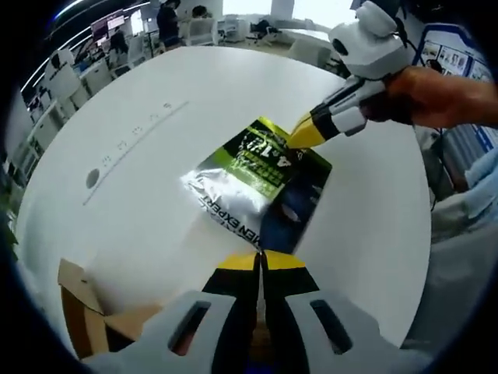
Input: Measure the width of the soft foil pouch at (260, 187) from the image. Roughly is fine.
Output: Best guess: 5 inches.
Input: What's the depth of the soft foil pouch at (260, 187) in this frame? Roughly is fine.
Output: It's about 6 inches away.
